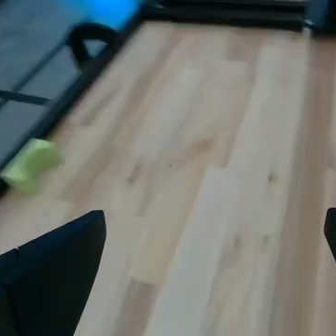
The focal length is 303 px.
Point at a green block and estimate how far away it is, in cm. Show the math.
Location: (31, 165)
Endpoints: (13, 188), (52, 142)
Size in the image = sqrt((52 - 13)**2 + (188 - 142)**2) = 60 px
Actual size ~ 7.1 cm
Depth = focal length * actual size / size in the image = 303 * 7.1 / 60 = 35.9 cm
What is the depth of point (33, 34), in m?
2.568
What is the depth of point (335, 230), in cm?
10.1
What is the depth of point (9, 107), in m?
1.975
